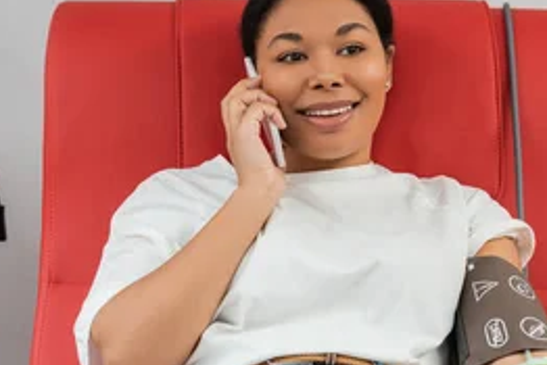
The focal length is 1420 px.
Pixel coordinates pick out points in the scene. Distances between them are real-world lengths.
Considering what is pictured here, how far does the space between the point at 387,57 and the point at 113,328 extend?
51cm

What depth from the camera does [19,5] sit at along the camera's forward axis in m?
2.36

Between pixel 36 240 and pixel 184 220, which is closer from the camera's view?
pixel 184 220

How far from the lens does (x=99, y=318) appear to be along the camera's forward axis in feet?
5.29

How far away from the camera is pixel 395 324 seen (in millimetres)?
1677

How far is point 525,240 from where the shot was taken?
180cm

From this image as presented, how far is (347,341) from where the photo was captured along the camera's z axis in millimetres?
1652

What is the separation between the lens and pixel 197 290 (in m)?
1.63

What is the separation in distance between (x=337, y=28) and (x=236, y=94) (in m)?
0.15

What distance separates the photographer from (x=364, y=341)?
1.65 meters

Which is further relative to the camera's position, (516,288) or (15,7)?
(15,7)

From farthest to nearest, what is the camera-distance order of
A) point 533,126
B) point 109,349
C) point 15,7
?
point 15,7, point 533,126, point 109,349

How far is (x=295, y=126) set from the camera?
1.78 metres

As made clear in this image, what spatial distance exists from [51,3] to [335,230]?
2.74ft

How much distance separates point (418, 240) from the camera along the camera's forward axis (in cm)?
172

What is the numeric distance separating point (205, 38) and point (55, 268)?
0.36 metres

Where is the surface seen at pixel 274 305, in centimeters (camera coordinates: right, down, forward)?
(0, 14, 167)

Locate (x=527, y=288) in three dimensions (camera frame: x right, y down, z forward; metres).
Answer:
(0.31, 0.13, 1.70)

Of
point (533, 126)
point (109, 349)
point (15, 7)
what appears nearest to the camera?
point (109, 349)

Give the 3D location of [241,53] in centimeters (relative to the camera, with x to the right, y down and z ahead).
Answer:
(-4, -17, 192)

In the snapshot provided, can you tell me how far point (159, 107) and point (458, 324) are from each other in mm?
506

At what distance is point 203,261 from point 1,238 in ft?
1.50

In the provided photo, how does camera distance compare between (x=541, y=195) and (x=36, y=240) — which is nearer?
(x=541, y=195)
